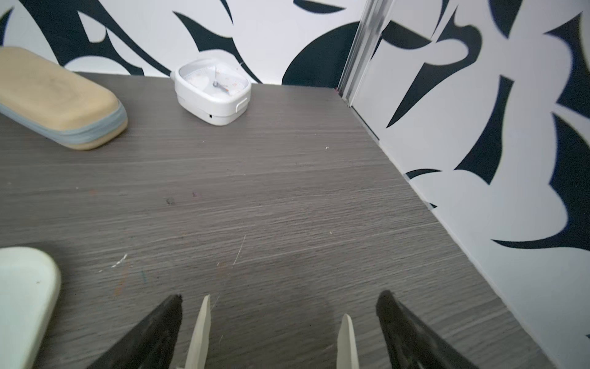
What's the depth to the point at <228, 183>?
23.0 centimeters

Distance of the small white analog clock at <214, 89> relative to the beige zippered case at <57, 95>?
15.4 centimeters

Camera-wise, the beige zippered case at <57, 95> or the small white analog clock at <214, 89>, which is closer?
the beige zippered case

